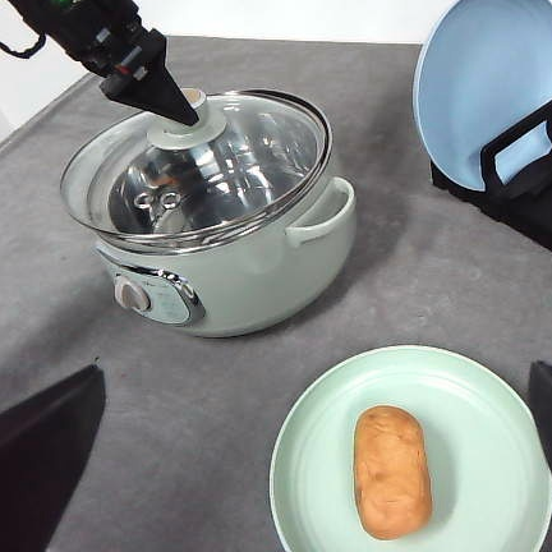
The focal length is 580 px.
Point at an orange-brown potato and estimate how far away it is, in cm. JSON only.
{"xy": [391, 478], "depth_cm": 38.3}
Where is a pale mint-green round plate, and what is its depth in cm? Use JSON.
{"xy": [491, 481], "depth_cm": 41.3}
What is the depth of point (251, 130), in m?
0.592
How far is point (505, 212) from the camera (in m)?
0.579
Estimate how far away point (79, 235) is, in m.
0.732
